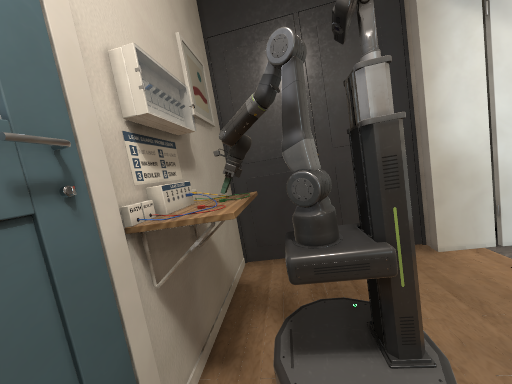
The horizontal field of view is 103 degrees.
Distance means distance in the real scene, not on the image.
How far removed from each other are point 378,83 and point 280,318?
129.3 cm

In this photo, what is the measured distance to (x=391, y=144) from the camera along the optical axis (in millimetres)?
559

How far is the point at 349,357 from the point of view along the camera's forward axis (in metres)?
0.680

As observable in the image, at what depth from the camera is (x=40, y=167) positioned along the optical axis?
463mm

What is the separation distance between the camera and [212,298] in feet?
4.101

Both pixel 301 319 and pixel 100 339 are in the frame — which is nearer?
pixel 100 339

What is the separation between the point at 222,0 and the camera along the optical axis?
1.835 meters

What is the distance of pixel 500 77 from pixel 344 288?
1883mm

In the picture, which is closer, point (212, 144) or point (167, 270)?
point (167, 270)

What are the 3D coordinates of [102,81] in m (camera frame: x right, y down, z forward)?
(-0.515, -0.370, 0.686)

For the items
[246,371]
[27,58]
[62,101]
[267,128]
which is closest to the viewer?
[27,58]

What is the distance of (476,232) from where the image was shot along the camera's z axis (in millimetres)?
1637

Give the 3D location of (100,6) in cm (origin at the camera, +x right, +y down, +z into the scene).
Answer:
(-55.3, -66.0, 72.8)

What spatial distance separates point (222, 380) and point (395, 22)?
106.25 inches

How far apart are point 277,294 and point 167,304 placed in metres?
0.892

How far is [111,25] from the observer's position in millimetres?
767

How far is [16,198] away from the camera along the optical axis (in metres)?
0.414

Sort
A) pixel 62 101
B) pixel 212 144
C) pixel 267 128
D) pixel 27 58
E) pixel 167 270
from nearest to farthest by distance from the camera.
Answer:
pixel 27 58, pixel 62 101, pixel 167 270, pixel 212 144, pixel 267 128

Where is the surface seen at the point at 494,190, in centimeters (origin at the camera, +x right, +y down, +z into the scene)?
(202.0, -1.3, 173.4)

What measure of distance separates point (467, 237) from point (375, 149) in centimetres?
181.7

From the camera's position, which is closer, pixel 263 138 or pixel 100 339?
pixel 100 339

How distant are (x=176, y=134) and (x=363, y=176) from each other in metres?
0.939

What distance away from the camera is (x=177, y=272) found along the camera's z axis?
3.073 ft
